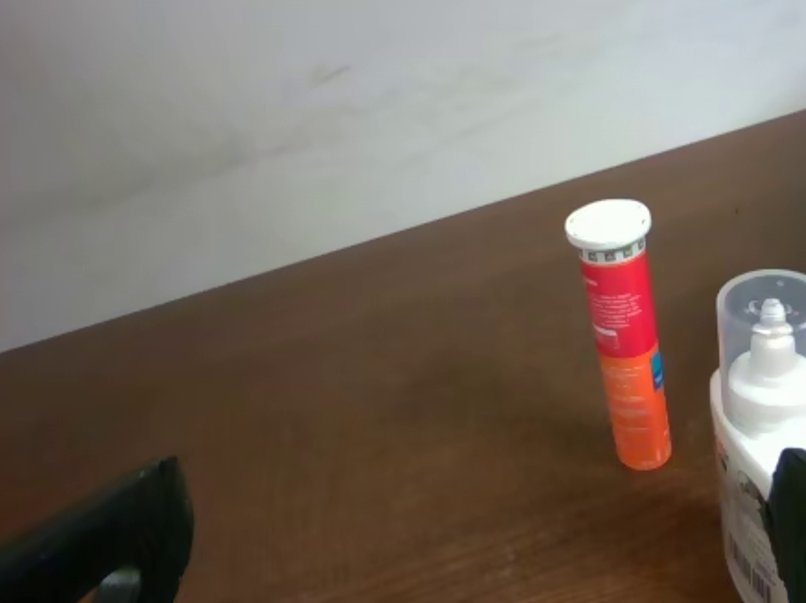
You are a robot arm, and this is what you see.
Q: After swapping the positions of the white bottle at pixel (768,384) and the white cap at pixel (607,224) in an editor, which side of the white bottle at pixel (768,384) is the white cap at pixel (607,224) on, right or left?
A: Right.
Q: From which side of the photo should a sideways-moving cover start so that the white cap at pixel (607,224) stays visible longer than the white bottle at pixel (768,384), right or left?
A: Right.
